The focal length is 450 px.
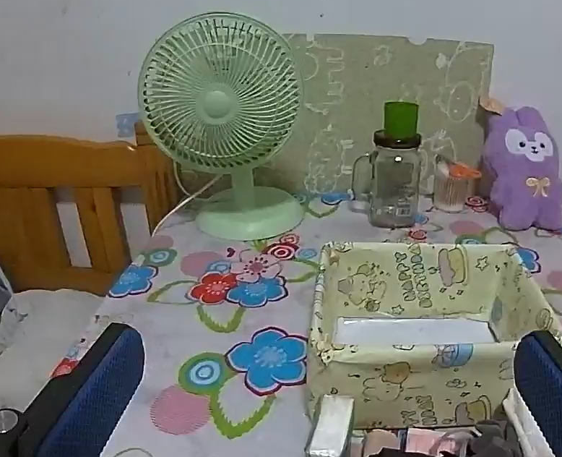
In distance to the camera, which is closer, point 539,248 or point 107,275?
point 539,248

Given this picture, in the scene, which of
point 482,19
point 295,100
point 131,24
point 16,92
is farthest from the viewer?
point 16,92

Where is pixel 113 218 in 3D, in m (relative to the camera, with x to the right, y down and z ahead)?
(-0.335, -0.016, 0.845)

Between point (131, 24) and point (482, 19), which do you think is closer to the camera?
point (482, 19)

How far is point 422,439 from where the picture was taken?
1.026 feet

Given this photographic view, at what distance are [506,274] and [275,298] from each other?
0.854 ft

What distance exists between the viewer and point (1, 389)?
1.607ft

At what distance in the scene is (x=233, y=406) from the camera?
0.37 meters

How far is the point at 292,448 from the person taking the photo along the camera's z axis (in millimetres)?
328

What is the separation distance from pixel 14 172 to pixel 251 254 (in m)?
0.59

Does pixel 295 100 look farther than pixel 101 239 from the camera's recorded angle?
No

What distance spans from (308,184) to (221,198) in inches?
6.61

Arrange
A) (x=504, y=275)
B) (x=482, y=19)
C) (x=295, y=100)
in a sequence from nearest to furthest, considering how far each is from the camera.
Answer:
(x=504, y=275) < (x=295, y=100) < (x=482, y=19)

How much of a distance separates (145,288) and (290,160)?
36.7 cm

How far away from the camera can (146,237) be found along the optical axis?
88.1 centimetres

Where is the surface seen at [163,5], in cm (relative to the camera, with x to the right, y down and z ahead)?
(-21.3, -38.1, 68.5)

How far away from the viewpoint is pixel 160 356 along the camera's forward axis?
0.43 m

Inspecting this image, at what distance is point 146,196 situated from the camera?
2.625 ft

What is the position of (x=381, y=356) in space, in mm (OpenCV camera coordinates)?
(67, 88, 289)

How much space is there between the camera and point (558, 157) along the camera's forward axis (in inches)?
24.99

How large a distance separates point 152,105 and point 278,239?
260mm

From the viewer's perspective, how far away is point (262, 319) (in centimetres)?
48.3

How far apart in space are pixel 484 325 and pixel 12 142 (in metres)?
0.90
